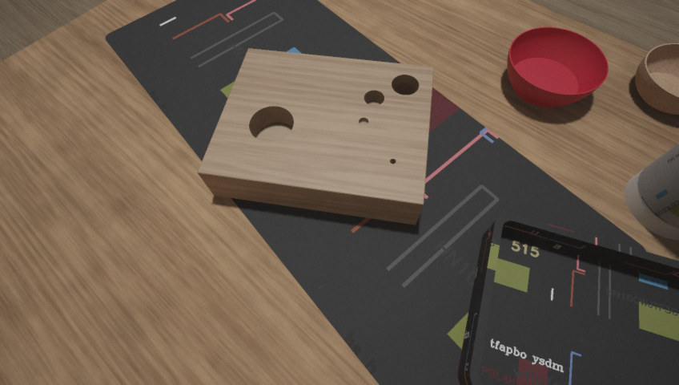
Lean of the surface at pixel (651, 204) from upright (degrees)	0 deg
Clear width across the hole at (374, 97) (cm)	1.6 cm
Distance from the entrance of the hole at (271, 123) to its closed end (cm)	2.0 cm
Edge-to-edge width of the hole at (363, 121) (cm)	0.8 cm
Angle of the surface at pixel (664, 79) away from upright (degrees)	90 deg
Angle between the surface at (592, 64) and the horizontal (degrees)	70 deg
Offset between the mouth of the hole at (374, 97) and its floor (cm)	1.2 cm
